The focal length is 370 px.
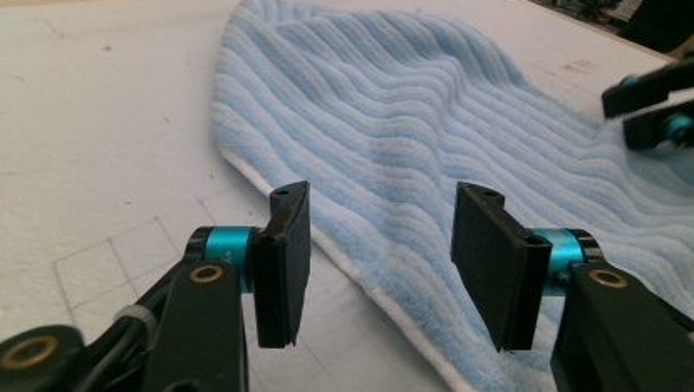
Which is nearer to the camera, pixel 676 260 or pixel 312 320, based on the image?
pixel 312 320

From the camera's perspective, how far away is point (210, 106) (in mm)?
230

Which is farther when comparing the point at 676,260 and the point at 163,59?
the point at 163,59

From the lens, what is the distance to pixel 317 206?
179mm

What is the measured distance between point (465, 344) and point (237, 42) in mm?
224

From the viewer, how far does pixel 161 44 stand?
27.7 cm

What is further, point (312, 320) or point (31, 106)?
point (31, 106)

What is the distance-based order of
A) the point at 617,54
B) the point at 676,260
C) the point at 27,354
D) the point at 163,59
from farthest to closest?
the point at 617,54, the point at 163,59, the point at 676,260, the point at 27,354

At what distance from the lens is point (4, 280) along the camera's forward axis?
0.442ft

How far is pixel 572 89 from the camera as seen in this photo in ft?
1.07

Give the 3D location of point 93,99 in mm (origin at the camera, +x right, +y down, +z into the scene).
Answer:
(-153, -58, 218)

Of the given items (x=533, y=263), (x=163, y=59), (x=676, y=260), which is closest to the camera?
(x=533, y=263)

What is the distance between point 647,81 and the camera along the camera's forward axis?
248 mm

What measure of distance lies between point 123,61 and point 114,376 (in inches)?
10.27

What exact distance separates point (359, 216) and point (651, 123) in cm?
20.6

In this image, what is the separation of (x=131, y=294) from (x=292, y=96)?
14.7cm

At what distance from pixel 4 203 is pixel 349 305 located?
0.16m

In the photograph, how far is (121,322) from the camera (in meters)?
0.06

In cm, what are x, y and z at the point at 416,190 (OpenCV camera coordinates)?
(3.6, -0.3, 19.0)

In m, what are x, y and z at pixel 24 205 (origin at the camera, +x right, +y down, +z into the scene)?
(-0.142, 0.004, 0.159)

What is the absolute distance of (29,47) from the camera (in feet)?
0.81

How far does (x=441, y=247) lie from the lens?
0.554 feet

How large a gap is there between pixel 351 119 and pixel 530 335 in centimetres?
17.7
